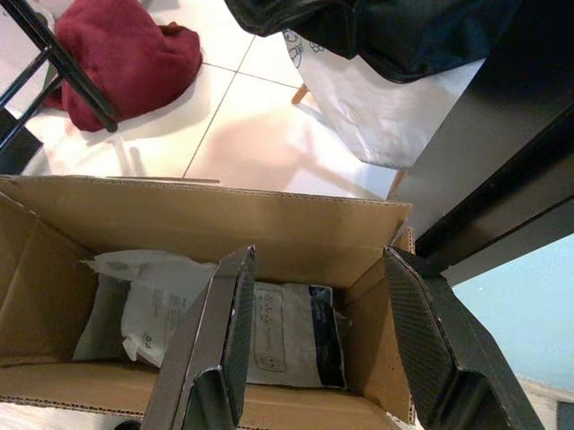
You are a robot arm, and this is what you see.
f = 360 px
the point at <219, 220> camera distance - 39.8 centimetres
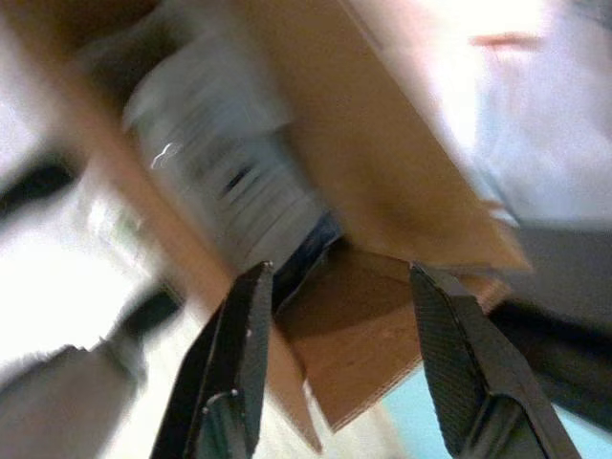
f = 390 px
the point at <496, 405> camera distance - 6.7 centimetres
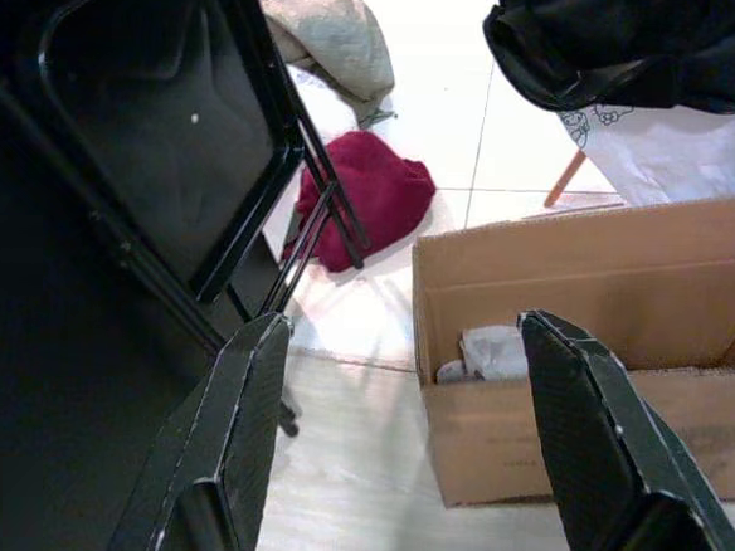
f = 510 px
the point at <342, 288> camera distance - 106.3 centimetres
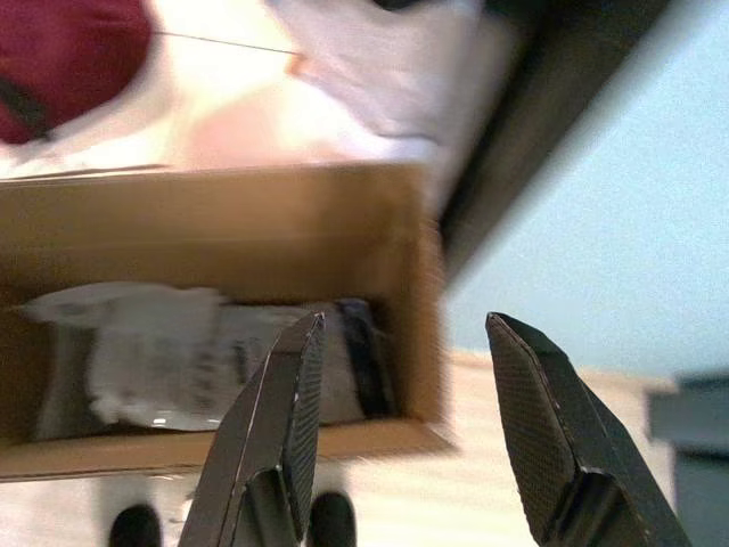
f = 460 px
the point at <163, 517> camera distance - 59.3 centimetres
